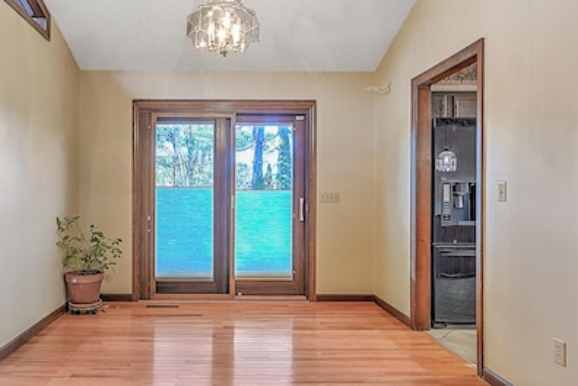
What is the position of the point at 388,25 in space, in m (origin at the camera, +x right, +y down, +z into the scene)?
(0.89, -1.52, 4.68)

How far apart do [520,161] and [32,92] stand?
3.46 metres

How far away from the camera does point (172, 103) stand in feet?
17.0

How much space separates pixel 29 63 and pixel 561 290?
150 inches

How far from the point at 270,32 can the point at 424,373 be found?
3.18 meters

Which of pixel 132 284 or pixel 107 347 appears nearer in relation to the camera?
pixel 107 347

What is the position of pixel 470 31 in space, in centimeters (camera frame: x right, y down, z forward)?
(119, -107, 349)

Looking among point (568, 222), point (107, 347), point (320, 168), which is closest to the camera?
point (568, 222)

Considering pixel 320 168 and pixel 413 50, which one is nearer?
pixel 413 50

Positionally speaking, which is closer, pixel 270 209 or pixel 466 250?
pixel 466 250

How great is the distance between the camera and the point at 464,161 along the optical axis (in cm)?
461

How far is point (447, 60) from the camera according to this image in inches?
150

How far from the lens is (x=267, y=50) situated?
4960mm

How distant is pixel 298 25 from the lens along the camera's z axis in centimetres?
464

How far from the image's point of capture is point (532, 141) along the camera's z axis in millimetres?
2854

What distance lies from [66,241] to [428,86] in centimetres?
355

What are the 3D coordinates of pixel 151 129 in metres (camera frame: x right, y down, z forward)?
(-1.51, -0.69, 5.28)

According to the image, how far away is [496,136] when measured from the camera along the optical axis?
127 inches

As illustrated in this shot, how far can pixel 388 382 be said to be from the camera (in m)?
3.14

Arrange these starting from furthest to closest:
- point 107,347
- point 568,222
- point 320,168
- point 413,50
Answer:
point 320,168 → point 413,50 → point 107,347 → point 568,222

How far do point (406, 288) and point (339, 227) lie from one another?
1.09m

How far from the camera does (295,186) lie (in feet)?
18.6

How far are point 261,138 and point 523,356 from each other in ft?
11.6
